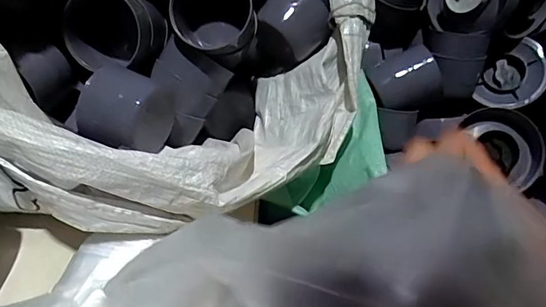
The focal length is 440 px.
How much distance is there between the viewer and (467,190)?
20.4cm

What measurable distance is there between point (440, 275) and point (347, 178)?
442 millimetres

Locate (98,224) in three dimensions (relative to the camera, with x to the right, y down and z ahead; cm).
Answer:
(-17.3, 7.0, 43.2)

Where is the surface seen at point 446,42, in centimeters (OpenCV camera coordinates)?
(29.1, -18.6, 73.1)

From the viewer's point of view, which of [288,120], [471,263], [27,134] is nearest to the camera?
[471,263]

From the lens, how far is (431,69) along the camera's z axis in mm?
765

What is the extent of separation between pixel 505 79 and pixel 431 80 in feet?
0.53

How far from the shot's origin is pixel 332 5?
61.6 cm

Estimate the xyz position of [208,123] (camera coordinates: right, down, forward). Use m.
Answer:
(-0.105, -0.048, 0.713)

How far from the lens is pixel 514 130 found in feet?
2.51

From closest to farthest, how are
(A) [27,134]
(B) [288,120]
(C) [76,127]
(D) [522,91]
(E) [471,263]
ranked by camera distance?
(E) [471,263], (A) [27,134], (C) [76,127], (B) [288,120], (D) [522,91]

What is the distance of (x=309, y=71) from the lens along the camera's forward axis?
2.053ft

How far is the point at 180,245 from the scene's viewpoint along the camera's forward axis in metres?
0.24

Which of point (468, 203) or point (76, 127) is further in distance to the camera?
point (76, 127)

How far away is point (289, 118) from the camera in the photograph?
2.127ft

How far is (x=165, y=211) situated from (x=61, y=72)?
252mm

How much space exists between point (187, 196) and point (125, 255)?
0.310ft

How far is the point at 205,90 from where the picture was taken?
2.058ft

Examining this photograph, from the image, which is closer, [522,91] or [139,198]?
[139,198]

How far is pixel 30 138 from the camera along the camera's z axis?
0.38m

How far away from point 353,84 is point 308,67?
0.228 feet

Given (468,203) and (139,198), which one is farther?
(139,198)

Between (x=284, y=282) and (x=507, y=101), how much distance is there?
0.79 metres
